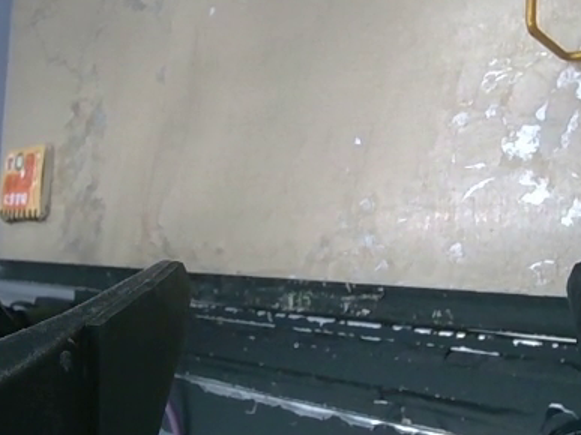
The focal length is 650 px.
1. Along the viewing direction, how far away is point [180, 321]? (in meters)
About 0.150 meters
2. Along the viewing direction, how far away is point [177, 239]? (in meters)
About 0.590 meters
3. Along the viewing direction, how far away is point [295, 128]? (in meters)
About 0.494 meters
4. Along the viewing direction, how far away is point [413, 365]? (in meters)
About 0.400 meters
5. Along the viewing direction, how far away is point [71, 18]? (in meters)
About 0.754 meters
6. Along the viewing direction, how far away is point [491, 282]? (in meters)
About 0.369 meters
